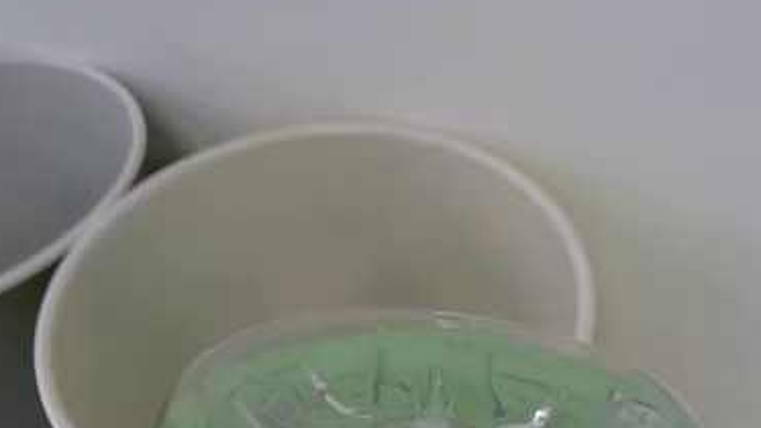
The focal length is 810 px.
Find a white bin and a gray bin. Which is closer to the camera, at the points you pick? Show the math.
White bin: at (309, 241), depth ≈ 39.8 cm
Gray bin: at (15, 241), depth ≈ 49.1 cm
Compare the depths: 39.8 < 49.1
Answer: white bin
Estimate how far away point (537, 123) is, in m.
0.331
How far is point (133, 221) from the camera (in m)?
0.343
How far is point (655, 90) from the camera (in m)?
0.301
